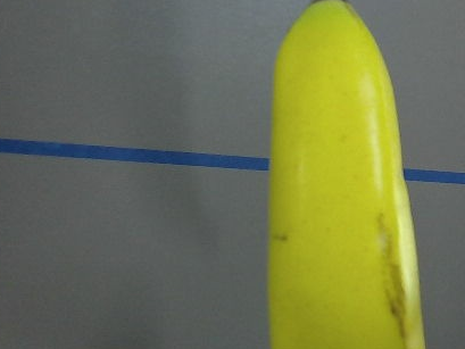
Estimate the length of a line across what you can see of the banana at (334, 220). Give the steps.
Physical span ≈ 3.6 cm
Edge pixels: (268, 225), (410, 215)
Span in pixels = √((410 - 268)² + (225 - 215)²) = 142 px
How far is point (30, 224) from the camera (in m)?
0.372
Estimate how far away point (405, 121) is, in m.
0.456
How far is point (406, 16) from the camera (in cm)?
46.3
